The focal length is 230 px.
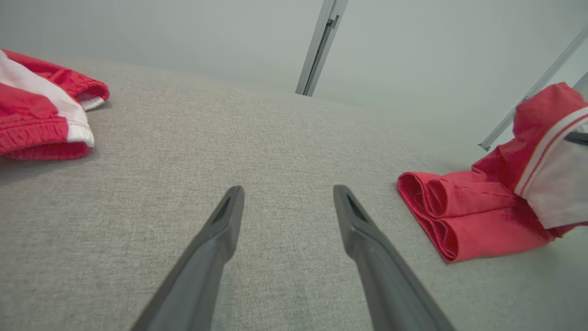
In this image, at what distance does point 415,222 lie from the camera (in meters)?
0.236

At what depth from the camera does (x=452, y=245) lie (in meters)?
0.209

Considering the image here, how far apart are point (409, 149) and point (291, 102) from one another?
0.705 ft

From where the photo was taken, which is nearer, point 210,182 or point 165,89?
point 210,182

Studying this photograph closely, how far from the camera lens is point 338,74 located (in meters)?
0.750

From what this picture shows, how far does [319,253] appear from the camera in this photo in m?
0.175

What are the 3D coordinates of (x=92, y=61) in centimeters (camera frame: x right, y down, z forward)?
(-27.9, -16.0, 29.5)

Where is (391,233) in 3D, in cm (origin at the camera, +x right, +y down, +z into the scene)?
(9.4, 5.5, 21.3)

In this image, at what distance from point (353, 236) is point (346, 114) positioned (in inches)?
14.68

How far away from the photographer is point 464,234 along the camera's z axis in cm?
20.9

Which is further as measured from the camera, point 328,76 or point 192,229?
point 328,76

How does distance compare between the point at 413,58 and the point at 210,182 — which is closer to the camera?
the point at 210,182

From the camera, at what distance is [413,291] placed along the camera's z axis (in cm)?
5.9

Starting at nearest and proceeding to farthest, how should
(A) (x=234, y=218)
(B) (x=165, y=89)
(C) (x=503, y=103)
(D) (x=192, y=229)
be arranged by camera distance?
(A) (x=234, y=218) < (D) (x=192, y=229) < (B) (x=165, y=89) < (C) (x=503, y=103)

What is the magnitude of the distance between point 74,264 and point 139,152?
0.100 metres

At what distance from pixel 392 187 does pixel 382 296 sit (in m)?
0.228

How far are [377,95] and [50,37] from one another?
971 millimetres

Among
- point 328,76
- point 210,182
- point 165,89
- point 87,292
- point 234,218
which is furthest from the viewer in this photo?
point 328,76

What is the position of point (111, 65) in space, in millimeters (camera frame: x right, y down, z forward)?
(-256, -157, 303)

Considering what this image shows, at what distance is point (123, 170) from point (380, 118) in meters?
0.444

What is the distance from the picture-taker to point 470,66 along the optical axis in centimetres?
80.8

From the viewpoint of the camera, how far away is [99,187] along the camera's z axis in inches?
6.17

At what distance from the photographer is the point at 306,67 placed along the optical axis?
2.322 ft
